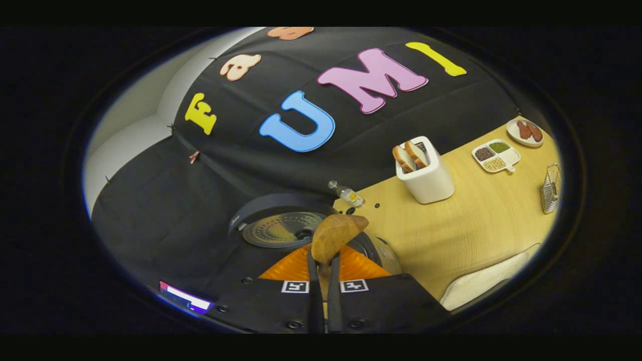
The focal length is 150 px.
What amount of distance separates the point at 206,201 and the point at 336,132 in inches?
34.51

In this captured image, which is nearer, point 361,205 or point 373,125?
point 373,125

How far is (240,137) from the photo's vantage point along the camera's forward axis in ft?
2.222

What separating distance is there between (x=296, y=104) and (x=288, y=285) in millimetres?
661

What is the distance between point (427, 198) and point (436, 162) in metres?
0.144

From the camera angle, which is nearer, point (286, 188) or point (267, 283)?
point (267, 283)

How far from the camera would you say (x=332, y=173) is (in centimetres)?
78.8

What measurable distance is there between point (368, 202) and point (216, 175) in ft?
2.763

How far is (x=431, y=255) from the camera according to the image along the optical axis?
26.9 cm

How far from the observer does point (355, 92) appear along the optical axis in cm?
43.6

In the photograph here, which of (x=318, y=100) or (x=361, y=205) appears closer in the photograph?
(x=318, y=100)

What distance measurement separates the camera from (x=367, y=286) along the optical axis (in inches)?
2.57

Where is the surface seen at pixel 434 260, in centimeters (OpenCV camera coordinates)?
(28.3, 19.3, 25.0)

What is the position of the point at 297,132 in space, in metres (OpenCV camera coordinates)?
(-0.110, -0.308, 0.634)

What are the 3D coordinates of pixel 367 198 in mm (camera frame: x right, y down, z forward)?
(213, 33, 685)

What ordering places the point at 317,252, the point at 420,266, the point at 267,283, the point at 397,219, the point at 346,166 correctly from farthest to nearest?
the point at 346,166 → the point at 397,219 → the point at 420,266 → the point at 317,252 → the point at 267,283

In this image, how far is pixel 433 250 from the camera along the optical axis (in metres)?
0.272

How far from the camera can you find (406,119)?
0.464 meters

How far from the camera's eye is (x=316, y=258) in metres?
0.111

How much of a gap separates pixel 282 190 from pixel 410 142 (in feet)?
2.380

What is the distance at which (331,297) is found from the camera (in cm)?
6.2

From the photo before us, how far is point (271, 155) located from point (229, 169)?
269mm

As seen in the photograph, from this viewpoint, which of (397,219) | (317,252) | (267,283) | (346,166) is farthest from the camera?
(346,166)
